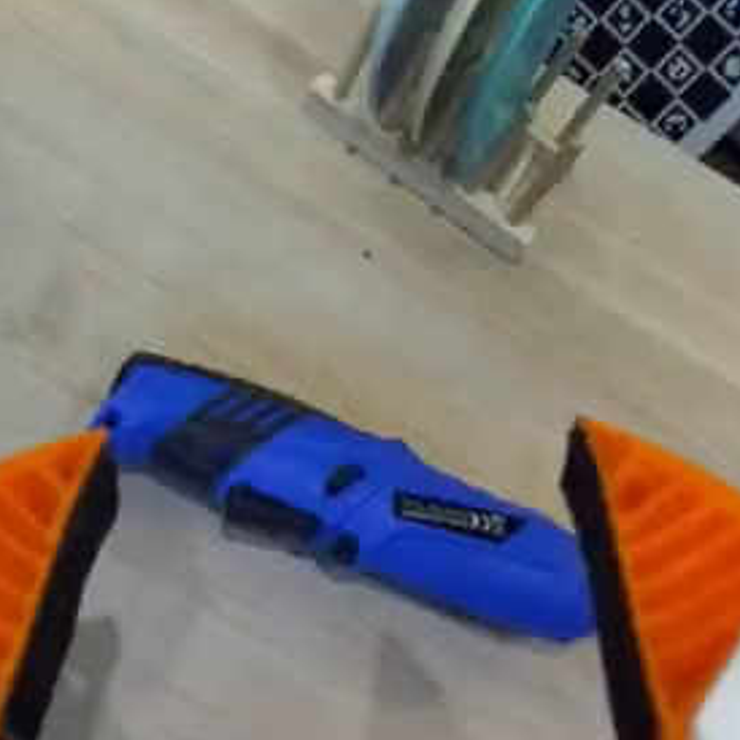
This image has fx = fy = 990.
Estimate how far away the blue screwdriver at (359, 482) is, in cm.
36.9
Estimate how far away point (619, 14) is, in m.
1.36
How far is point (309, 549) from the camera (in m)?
0.36
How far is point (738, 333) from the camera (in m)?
0.51
